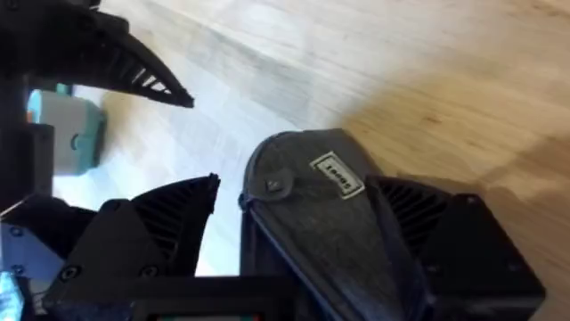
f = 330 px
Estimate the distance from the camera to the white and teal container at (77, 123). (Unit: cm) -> 52.4 centimetres.
